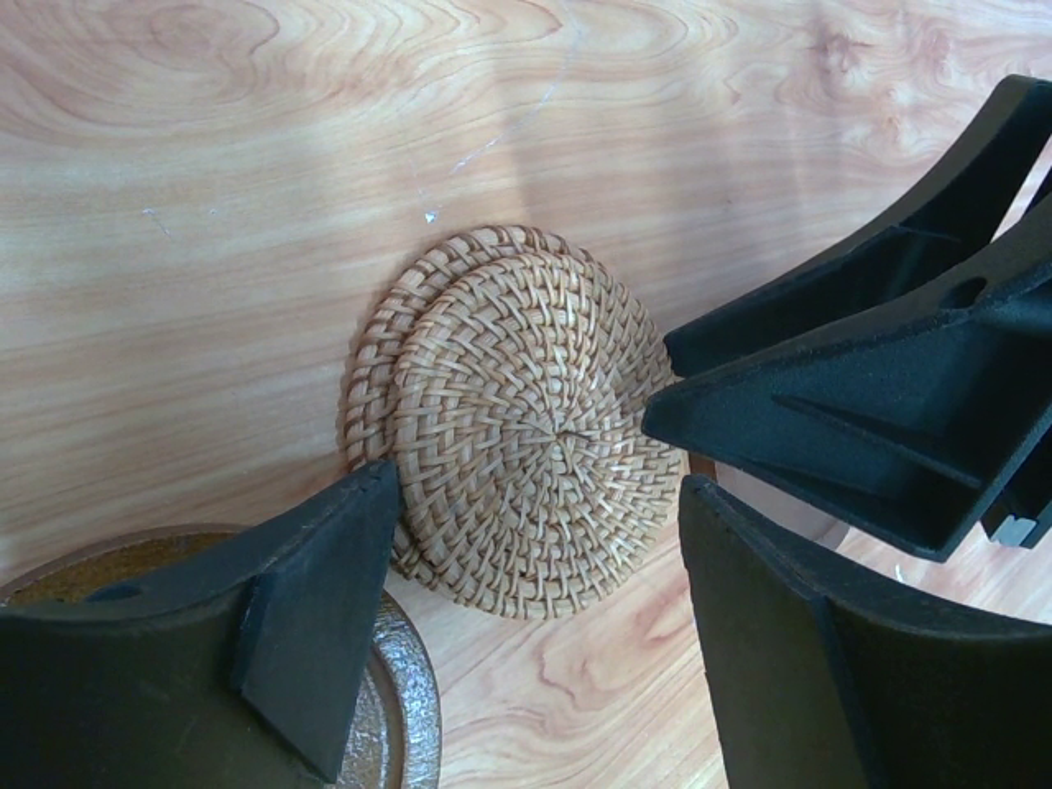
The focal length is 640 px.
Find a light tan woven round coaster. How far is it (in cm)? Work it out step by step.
Position in the image: (538, 489)
Opposite edges: (519, 255), (552, 616)
Apparent span = √((552 - 519)² + (616 - 255)²) = 363 px
True span ≈ 9.7 cm
Distance = focal length × true span / apparent span = 640 × 9.7 / 363 = 17.1 cm
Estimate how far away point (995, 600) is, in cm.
39.2
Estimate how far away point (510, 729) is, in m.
0.179
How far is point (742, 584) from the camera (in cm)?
10.1
